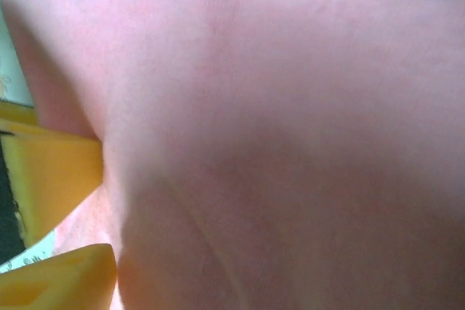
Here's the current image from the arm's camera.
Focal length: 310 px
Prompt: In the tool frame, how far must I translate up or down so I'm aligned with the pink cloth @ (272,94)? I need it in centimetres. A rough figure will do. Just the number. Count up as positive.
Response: 4

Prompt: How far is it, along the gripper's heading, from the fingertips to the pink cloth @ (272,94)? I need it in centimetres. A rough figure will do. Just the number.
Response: 2

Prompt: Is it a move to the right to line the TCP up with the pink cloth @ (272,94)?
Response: Yes

